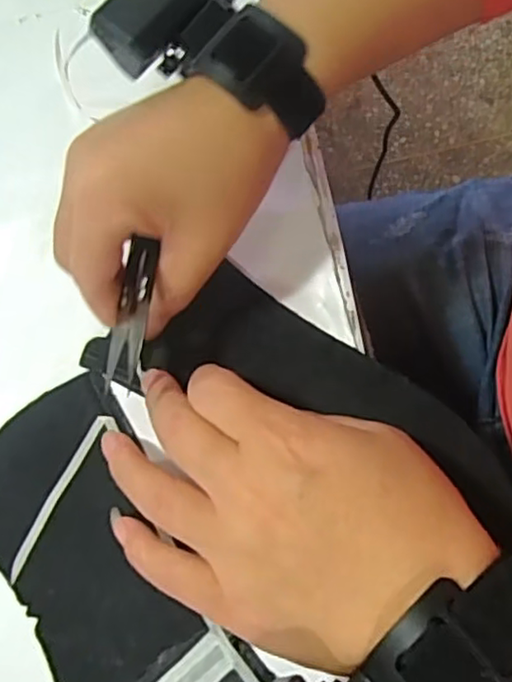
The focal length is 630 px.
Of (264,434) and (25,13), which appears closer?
(264,434)

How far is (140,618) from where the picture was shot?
0.274 meters

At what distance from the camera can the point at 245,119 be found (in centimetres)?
23.8

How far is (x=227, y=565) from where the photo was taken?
231mm

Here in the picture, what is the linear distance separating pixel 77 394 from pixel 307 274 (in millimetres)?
120

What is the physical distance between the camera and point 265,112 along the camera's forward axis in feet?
0.787

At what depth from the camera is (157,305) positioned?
276 millimetres

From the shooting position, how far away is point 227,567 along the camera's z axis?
0.757 ft

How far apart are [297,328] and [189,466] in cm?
8.7

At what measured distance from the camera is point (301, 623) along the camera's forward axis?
0.218 meters

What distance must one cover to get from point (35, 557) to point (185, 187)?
164 millimetres

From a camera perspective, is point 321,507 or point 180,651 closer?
point 321,507

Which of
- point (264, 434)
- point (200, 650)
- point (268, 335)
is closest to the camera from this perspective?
point (264, 434)

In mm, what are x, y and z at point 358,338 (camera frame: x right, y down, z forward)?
(48, -4, 292)

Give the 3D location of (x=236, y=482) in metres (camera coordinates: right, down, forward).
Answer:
(-0.006, 0.047, 0.233)

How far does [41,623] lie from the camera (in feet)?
0.903

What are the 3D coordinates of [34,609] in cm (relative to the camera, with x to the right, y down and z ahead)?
(-8.7, 10.2, 27.7)

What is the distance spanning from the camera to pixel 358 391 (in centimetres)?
28.6

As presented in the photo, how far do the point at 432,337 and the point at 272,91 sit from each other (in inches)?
9.16

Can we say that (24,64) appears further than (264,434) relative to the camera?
Yes

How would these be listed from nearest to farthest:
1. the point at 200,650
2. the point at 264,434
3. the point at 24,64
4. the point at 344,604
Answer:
the point at 344,604 < the point at 264,434 < the point at 200,650 < the point at 24,64

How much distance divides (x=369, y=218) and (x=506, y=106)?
0.815m

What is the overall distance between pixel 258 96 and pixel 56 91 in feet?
0.524
